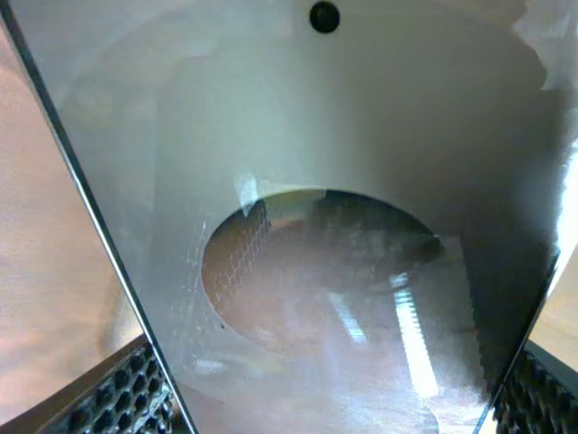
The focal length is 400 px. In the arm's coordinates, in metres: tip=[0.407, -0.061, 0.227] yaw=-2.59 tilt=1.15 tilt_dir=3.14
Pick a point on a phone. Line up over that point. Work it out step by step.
Phone: pixel (342, 147)
Where the gripper would land: (339, 354)
Error right in the image ≈ 0.016 m
Error up in the image ≈ 0.051 m
Image right, in the arm's axes = (cos(yaw), sin(yaw)) = (cos(-2.59), sin(-2.59)) = (-0.852, -0.524)
Image up, in the arm's axes = (-sin(yaw), cos(yaw)) = (0.524, -0.852)
Move = error right × image right + error up × image up = 0.016 × (-0.852, -0.524) + 0.051 × (0.524, -0.852) = (0.013, -0.052) m
New position = tip + move = (0.407, -0.061) + (0.013, -0.052) = (0.420, -0.113) m
Length of the move = √(0.013² + (-0.052)²) = 0.054 m
Lined up already (within 0.02 m)? 0.054 ≥ 0.02, so no
